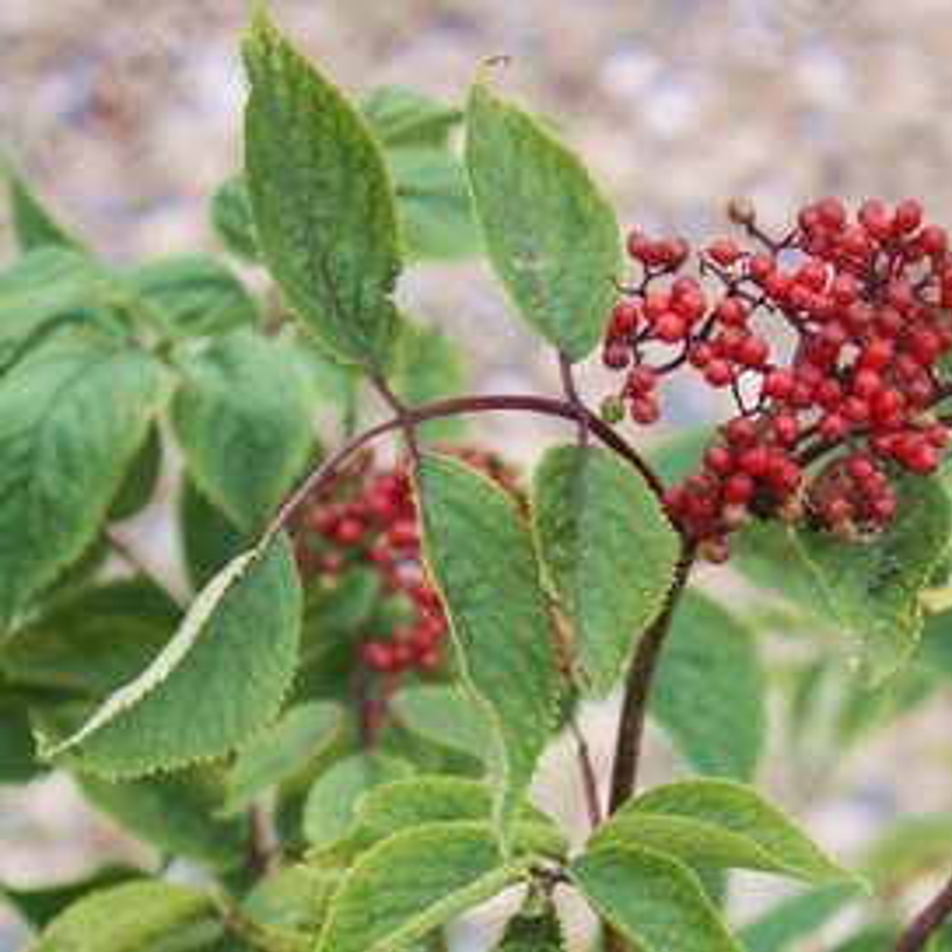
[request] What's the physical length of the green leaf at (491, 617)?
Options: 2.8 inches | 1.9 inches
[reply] 2.8 inches
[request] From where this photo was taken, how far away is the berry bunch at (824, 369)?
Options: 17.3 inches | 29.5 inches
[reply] 29.5 inches
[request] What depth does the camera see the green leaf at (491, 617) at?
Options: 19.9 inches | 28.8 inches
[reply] 28.8 inches
